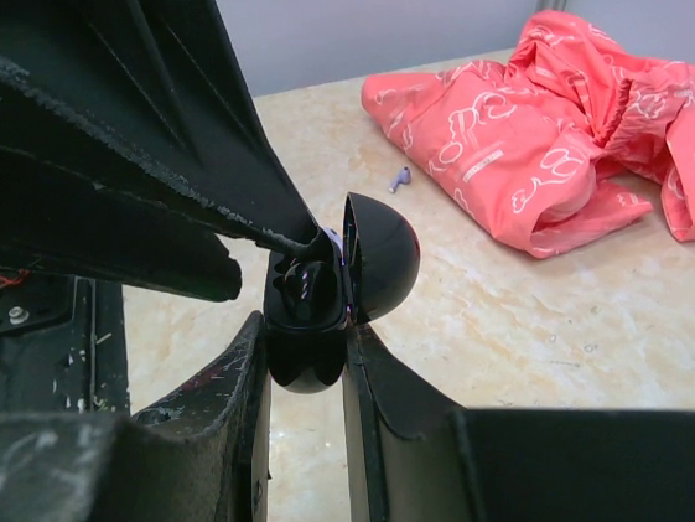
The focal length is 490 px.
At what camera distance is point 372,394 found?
86mm

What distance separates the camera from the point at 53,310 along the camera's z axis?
14.41 inches

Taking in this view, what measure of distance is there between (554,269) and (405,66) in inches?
19.98

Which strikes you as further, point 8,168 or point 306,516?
point 306,516

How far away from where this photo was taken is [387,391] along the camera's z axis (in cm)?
8.8

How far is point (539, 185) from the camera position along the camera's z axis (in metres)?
0.392

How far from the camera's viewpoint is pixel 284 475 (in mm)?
283

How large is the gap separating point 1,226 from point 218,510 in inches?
2.95

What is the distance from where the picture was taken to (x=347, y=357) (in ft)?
0.381

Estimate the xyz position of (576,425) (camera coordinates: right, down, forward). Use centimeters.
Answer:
(1.6, 1.1, 3.4)

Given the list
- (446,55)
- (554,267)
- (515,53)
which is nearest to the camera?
(554,267)

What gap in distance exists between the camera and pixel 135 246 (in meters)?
0.117

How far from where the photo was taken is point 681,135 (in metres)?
0.416

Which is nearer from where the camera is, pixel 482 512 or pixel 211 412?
pixel 482 512

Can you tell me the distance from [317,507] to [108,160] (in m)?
0.244

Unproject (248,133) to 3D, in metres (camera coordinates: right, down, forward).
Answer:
(-0.024, -0.031, 0.117)

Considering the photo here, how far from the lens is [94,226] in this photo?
0.365ft

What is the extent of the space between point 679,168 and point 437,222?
203 mm

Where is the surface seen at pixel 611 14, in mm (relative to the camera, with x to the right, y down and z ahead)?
(387, -362, 718)

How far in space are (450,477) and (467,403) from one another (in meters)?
0.290

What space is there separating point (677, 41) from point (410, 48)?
14.09 inches

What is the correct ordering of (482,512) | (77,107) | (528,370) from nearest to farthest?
(482,512), (77,107), (528,370)

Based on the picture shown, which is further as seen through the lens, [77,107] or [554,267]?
[554,267]
